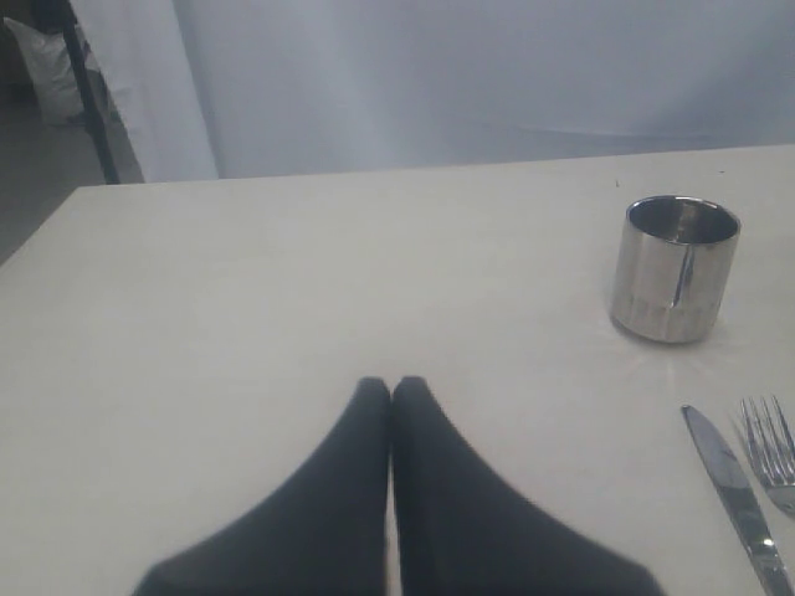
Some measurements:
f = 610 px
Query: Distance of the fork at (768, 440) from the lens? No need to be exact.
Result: The fork at (768, 440) is at a depth of 0.34 m.
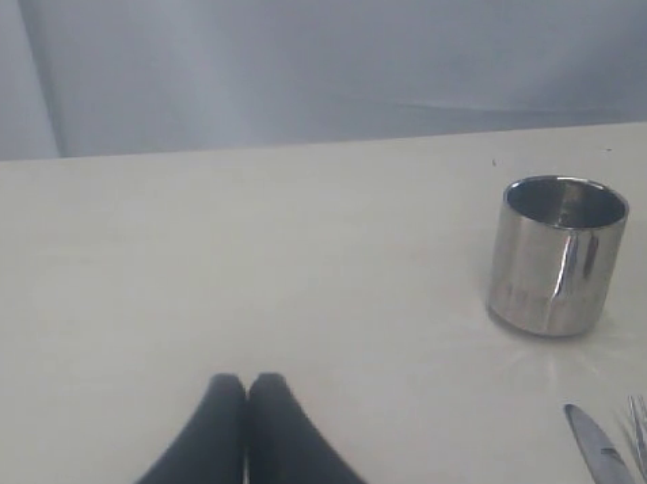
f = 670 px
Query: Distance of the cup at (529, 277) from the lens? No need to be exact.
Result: The cup at (529, 277) is at a depth of 0.39 m.
